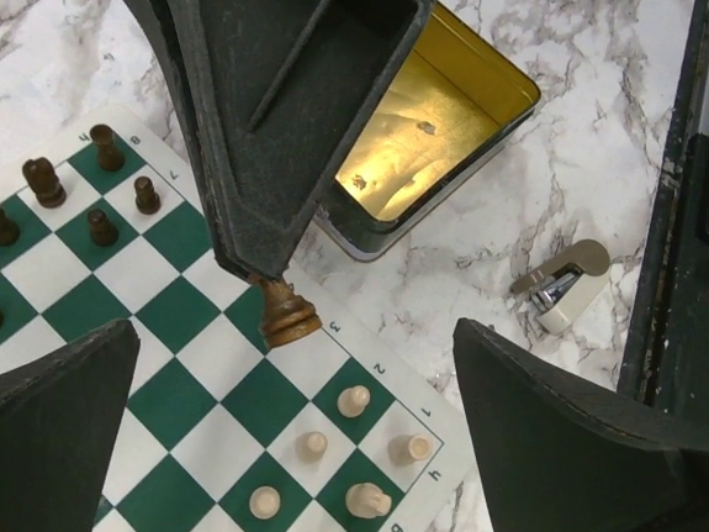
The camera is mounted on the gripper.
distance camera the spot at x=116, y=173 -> roughly 33.9 centimeters
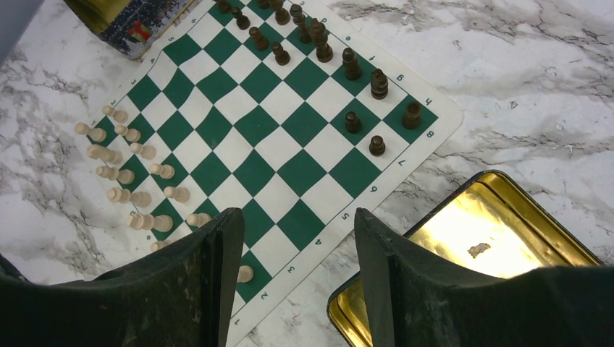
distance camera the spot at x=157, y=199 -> roughly 35.3 centimeters
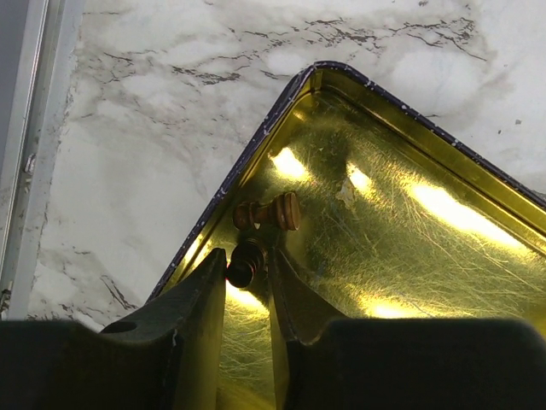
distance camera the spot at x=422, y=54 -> roughly 15.3 centimeters
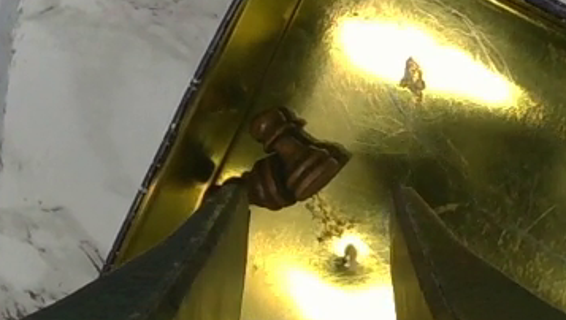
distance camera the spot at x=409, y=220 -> roughly 11.8 centimeters
